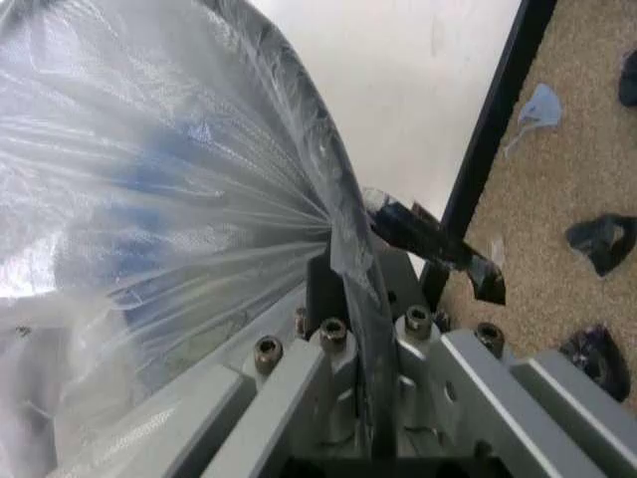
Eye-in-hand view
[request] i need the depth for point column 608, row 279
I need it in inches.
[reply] Somewhere near 13.1 in.
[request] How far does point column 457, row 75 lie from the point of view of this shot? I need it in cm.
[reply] I'd say 40.5 cm.
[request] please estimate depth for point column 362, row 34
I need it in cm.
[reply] Depth: 34.8 cm.
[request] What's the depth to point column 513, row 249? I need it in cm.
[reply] 42.7 cm or so.
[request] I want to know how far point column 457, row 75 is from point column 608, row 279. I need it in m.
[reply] roughly 0.240 m
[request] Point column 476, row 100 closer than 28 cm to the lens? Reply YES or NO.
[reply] NO.
